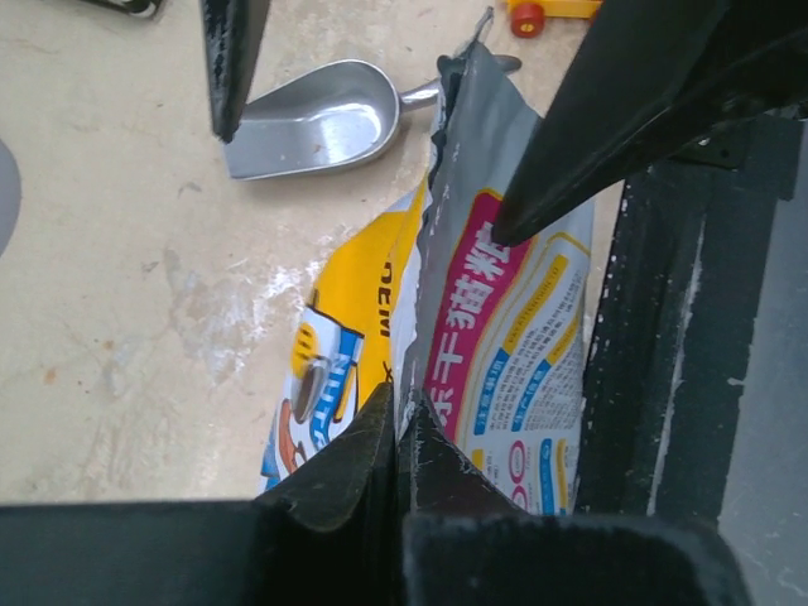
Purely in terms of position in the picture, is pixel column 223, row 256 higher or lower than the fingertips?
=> Higher
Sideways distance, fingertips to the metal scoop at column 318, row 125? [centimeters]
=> Left: 8.3 cm
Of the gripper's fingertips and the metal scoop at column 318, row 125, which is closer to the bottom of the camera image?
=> The gripper's fingertips
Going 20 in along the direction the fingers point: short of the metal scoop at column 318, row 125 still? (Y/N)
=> N
